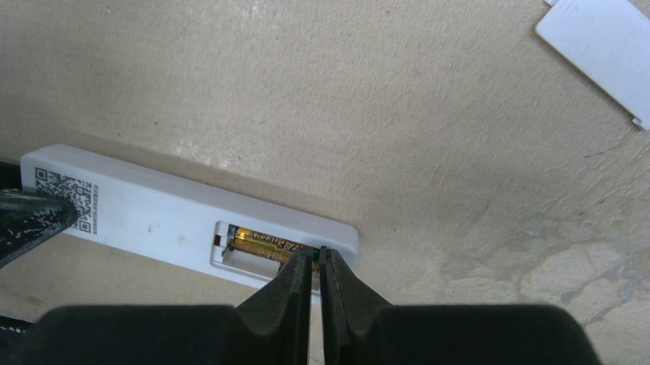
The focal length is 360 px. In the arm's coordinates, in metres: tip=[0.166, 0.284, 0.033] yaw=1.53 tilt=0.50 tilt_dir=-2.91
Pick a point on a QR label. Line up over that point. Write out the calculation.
QR label: pixel (62, 194)
Spot straight below the gripper: (323, 230)
Error right in the picture ≈ -0.112 m
Error up in the picture ≈ 0.021 m
Picture right, in the arm's axes = (cos(yaw), sin(yaw)) = (cos(1.53), sin(1.53)) = (0.041, 0.999)
Picture up, in the arm's axes = (-sin(yaw), cos(yaw)) = (-0.999, 0.041)
Move = error right * picture right + error up * picture up = -0.112 * (0.041, 0.999) + 0.021 * (-0.999, 0.041) = (-0.026, -0.111) m
Goal = tip + move = (0.166, 0.284) + (-0.026, -0.111) = (0.140, 0.173) m
Length of the move = sqrt((-0.026)^2 + (-0.111)^2) = 0.114 m
Already lined up (within 0.02 m)? 0.114 >= 0.02, so no
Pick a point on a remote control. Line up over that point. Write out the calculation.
Remote control: pixel (163, 214)
Spot straight below the gripper: (323, 230)
Error right in the picture ≈ -0.067 m
Error up in the picture ≈ 0.013 m
Picture right, in the arm's axes = (cos(yaw), sin(yaw)) = (cos(1.53), sin(1.53)) = (0.041, 0.999)
Picture up, in the arm's axes = (-sin(yaw), cos(yaw)) = (-0.999, 0.041)
Move = error right * picture right + error up * picture up = -0.067 * (0.041, 0.999) + 0.013 * (-0.999, 0.041) = (-0.016, -0.066) m
Goal = tip + move = (0.166, 0.284) + (-0.016, -0.066) = (0.150, 0.218) m
Length of the move = sqrt((-0.016)^2 + (-0.066)^2) = 0.068 m
Already lined up (within 0.02 m)? 0.068 >= 0.02, so no
